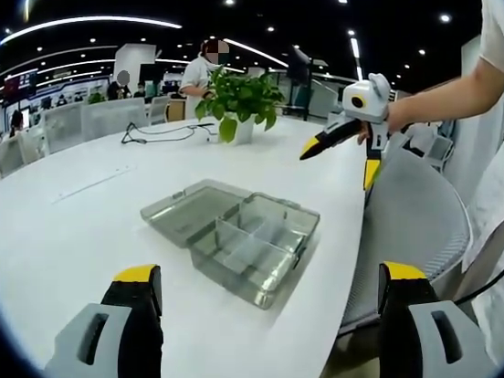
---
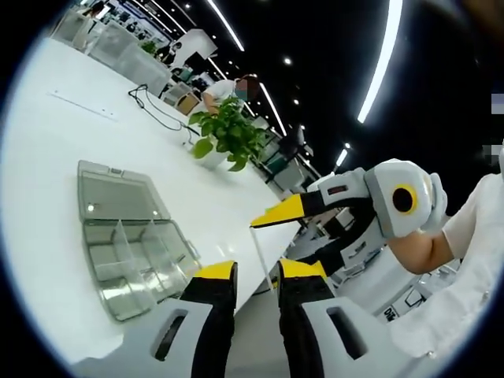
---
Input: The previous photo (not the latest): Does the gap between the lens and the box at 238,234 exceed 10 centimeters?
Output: yes
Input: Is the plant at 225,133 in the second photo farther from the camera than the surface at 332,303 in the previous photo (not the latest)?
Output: yes
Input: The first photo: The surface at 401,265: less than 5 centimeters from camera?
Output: no
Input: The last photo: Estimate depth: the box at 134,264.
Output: 12.8 centimeters
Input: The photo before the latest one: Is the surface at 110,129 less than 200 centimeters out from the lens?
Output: yes
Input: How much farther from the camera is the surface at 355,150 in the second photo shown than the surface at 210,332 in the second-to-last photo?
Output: 356.1 centimeters
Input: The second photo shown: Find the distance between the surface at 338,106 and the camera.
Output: 300.1 centimeters
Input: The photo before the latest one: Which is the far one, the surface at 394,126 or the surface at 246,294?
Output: the surface at 394,126
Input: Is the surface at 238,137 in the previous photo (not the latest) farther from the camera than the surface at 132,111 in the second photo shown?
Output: yes
